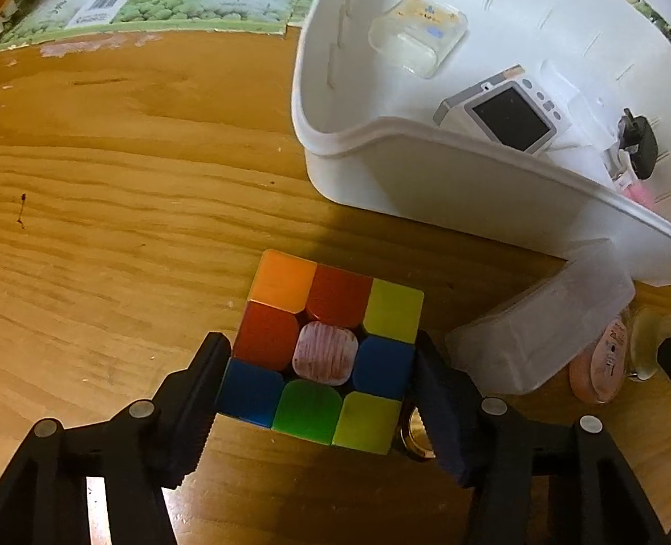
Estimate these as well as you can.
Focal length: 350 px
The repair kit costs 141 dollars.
Has the wooden table @ (97, 187) got more than 34 centimeters of space between it and the camera? No.
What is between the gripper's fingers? The gripper has a colourful puzzle cube between its fingers.
How far off is pixel (130, 130) from whoever took this picture? 16.9 centimeters.
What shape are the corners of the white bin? The corners of the white bin are rounded.
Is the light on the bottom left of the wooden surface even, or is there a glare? There is a bright glare on the wood near the bottom left.
How much distance lies between pixel (97, 199) and the wooden table @ (97, 187), point to point? 0.7 centimeters.
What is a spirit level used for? A spirit level is used to check whether a surface is perfectly horizontal or vertical.
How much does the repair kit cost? 141 dollars
Report the depth value at the dark screen @ (511, 116). 17.0 centimeters.
